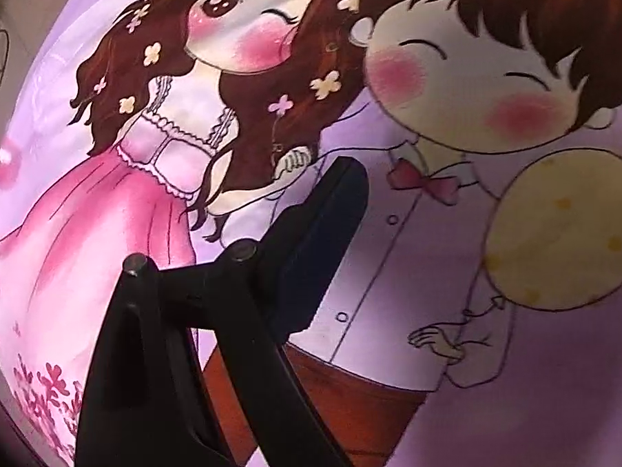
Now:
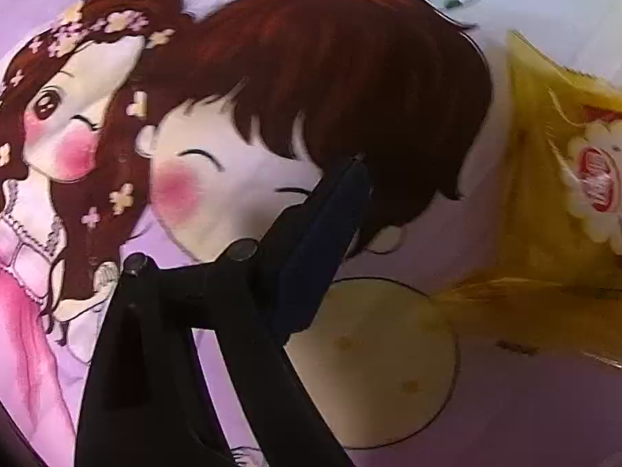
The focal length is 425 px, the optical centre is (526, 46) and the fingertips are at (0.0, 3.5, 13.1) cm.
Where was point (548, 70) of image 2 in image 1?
out of view
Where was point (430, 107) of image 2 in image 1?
out of view
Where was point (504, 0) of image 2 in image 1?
out of view
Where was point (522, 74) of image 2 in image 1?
out of view
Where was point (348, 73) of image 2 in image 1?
out of view
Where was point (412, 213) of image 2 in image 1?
[620, 99]
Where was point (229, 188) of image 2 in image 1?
[454, 72]
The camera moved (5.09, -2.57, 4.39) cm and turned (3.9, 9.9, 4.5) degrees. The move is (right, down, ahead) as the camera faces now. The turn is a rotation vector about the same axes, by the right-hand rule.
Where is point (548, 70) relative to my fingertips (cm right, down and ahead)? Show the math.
Match in image 1: out of view, so can't triangulate
Depth ≈ 14.3 cm
Right of the camera = (x − centre x) × depth / focal length = (548 − 526) × 14.3 / 425 = 0.7 cm
Down from the camera = (y − centre y) × depth / focal length = (70 − 46) × 14.3 / 425 = 0.8 cm
From the fingertips = (right, down, depth) − fingertips = (0.7, 0.8, 14.3) − (0.0, 3.5, 13.1) = (0.7, -2.7, 1.2) cm
If I closed now, would that point be between the fingertips? no
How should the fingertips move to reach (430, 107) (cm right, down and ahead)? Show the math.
Match in image 1: out of view, so can't triangulate
Depth ≈ 16.1 cm
Right of the camera = (x − centre x) × depth / focal length = (430 − 526) × 16.1 / 425 = -3.6 cm
Down from the camera = (y − centre y) × depth / focal length = (107 − 46) × 16.1 / 425 = 2.3 cm
From the fingertips = (right, down, depth) − fingertips = (-3.6, 2.3, 16.1) − (0.0, 3.5, 13.1) = (-3.6, -1.2, 3.0) cm
If I closed now, would that point be between the fingertips? no
